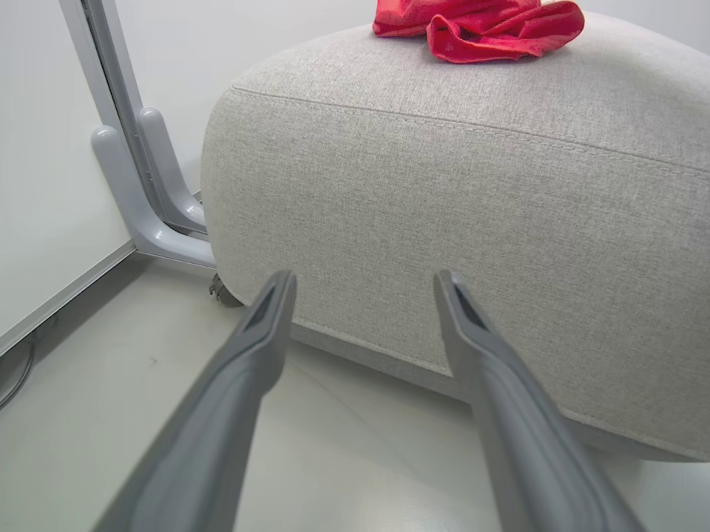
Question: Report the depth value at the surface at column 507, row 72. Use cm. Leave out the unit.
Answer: 24.6

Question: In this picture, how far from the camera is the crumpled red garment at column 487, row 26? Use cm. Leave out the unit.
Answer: 26.5

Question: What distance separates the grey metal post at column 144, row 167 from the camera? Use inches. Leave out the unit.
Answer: 21.2

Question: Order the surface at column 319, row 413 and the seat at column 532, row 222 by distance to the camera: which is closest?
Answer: seat at column 532, row 222

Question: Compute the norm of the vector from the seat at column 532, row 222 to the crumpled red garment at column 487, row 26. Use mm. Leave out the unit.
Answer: 164

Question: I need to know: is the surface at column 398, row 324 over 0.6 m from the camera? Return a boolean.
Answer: False

